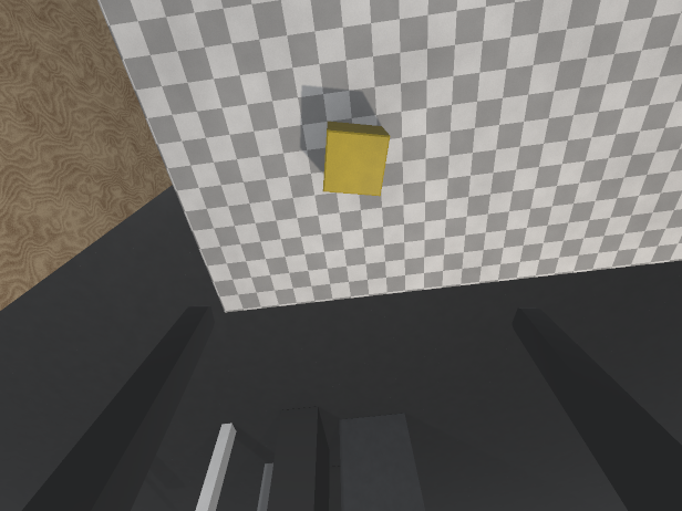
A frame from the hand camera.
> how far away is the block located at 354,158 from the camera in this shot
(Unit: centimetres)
About 22.9cm from the camera.
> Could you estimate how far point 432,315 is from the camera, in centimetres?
Approximately 153.1cm.
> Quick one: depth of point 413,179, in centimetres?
It's 28.5cm away.
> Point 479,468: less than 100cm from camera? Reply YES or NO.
NO
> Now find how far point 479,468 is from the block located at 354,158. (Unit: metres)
2.830m
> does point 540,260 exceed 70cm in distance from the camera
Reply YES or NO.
NO
